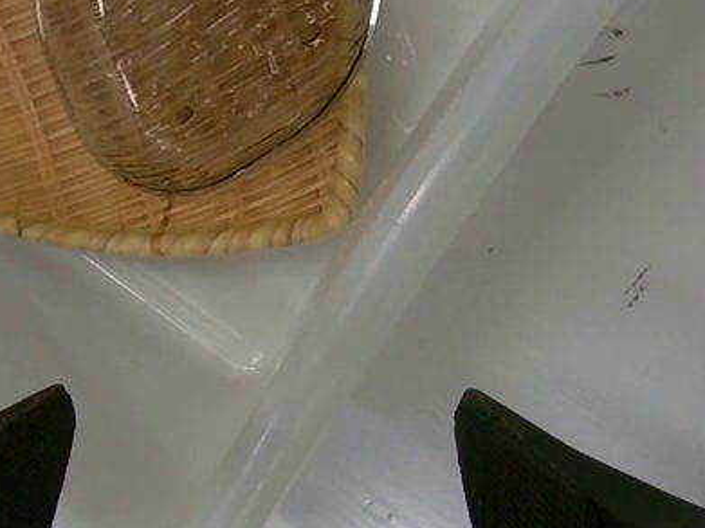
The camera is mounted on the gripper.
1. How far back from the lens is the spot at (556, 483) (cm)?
about 9.4 centimeters
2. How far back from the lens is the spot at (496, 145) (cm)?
about 17.0 centimeters
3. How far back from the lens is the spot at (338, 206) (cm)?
about 26.2 centimeters
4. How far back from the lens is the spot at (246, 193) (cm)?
about 28.0 centimeters
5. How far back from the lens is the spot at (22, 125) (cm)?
about 28.8 centimeters
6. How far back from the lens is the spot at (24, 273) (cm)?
about 30.7 centimeters
